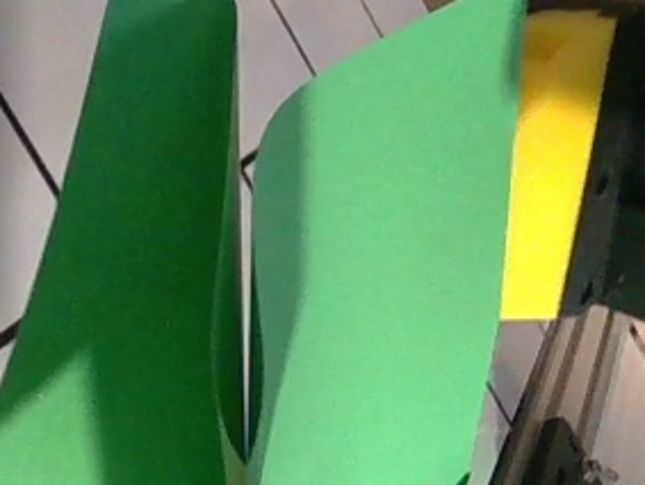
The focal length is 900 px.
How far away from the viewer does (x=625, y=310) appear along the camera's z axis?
194 mm

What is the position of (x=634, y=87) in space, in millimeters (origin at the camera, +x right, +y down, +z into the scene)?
(56, -28, 170)

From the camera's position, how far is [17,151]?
0.916 ft

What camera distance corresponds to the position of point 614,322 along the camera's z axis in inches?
27.67

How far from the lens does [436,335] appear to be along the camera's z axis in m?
0.147

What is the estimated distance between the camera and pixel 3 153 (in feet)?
0.900

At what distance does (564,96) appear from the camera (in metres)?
0.152

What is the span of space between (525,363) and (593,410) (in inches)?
3.56

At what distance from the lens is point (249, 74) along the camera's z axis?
1.337 ft

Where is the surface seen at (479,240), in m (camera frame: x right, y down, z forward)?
(0.024, 0.000, 0.141)

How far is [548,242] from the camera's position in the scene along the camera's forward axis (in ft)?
0.544

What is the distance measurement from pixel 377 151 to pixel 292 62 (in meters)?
0.334

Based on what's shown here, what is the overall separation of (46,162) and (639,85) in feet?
0.620

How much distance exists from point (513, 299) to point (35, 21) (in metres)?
0.212

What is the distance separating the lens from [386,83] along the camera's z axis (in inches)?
4.57

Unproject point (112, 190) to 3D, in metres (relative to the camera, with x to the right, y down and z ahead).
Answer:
(-0.027, -0.007, 0.114)

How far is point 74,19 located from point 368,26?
0.797 ft
